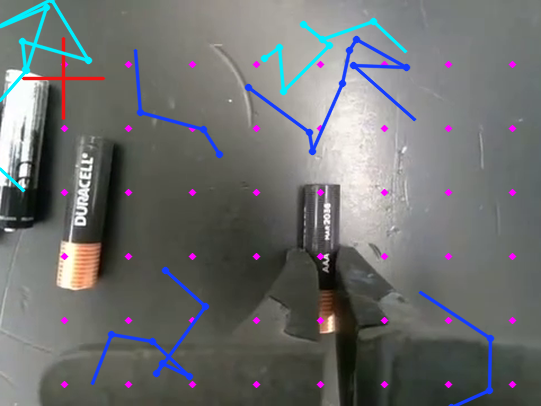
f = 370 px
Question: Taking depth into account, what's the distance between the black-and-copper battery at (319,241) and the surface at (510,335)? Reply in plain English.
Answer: The segment joining the black-and-copper battery at (319,241) and the surface at (510,335) has a length of 8.0 cm.

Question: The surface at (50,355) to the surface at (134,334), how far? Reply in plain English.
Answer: A straight line from the surface at (50,355) to the surface at (134,334) would be 2.7 cm long.

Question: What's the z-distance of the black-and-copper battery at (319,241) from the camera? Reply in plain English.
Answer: Looking through the camera, the black-and-copper battery at (319,241) is about 10.4 cm away.

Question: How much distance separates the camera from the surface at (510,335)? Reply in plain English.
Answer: From the viewpoint of this photo, the surface at (510,335) is 12.5 cm away.

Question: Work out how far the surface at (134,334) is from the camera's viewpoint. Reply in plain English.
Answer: From where the picture was taken, the surface at (134,334) is about 11.5 cm away.

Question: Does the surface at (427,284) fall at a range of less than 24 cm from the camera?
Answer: yes

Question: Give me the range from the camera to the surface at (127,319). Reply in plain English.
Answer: Relative to the camera, the surface at (127,319) sits at a depth of 11.5 cm.

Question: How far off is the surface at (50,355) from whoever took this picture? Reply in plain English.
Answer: The surface at (50,355) sits 11.3 cm from the camera.

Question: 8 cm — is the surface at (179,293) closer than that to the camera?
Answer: no

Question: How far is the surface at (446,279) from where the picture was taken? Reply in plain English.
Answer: The estimated depth of the surface at (446,279) from the camera is 12.2 cm.

